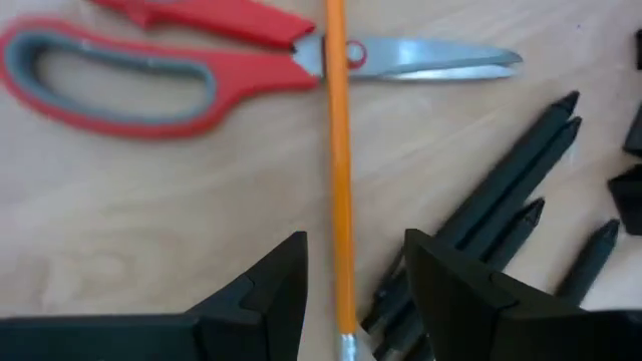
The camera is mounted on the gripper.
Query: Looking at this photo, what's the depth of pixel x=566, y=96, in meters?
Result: 0.155 meters.
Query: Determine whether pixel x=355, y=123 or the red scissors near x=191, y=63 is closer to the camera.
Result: The red scissors near x=191, y=63.
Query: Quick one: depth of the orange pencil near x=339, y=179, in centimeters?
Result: 12.6 centimeters.
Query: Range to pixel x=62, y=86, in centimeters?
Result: 11.1 centimeters.
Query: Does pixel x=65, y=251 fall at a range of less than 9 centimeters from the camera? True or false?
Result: False.
